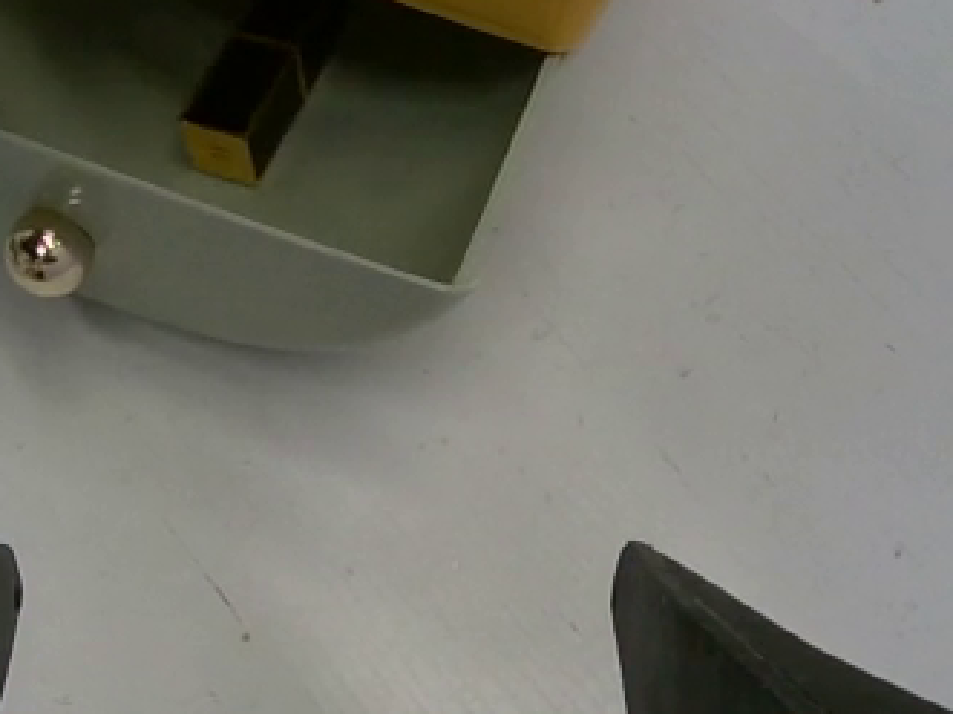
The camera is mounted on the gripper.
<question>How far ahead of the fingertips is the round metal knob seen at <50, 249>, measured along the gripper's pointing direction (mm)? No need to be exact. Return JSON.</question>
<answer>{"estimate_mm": 142}</answer>
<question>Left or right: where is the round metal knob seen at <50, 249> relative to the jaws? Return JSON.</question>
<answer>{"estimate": "left"}</answer>
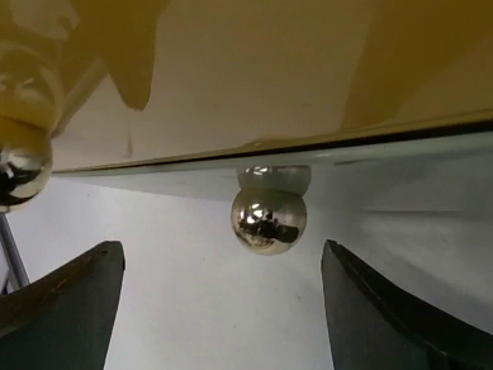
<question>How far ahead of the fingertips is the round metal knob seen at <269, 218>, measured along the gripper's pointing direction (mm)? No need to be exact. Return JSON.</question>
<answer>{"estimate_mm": 6}</answer>
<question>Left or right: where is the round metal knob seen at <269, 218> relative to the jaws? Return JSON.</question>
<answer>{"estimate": "right"}</answer>
